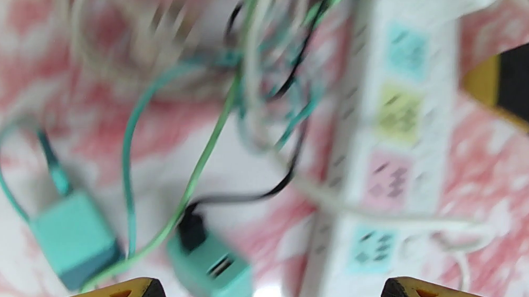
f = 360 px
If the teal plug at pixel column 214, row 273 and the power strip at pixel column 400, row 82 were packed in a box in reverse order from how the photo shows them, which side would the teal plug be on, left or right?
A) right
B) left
A
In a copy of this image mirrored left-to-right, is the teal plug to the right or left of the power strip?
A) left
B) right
B
